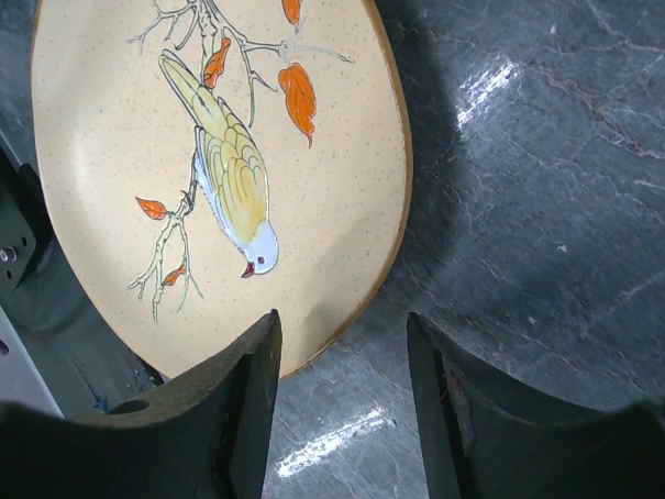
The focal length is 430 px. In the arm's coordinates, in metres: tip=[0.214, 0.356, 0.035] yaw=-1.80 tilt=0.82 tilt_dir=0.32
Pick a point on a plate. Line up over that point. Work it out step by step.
Plate: at (223, 142)
Going straight down, the gripper lands at: (348, 322)
Error right in the image ≈ -0.063 m
Error up in the image ≈ 0.065 m
Image right, in the arm's axes = (cos(yaw), sin(yaw)) = (cos(-1.80), sin(-1.80)) = (-0.227, -0.974)
Image up, in the arm's axes = (-sin(yaw), cos(yaw)) = (0.974, -0.227)
Move = error right * image right + error up * image up = -0.063 * (-0.227, -0.974) + 0.065 * (0.974, -0.227) = (0.078, 0.047) m
New position = tip + move = (0.214, 0.356) + (0.078, 0.047) = (0.292, 0.403) m
Distance to move = sqrt(0.078^2 + 0.047^2) = 0.091 m
Lined up to begin with (within 0.02 m)? 0.091 >= 0.02, so no
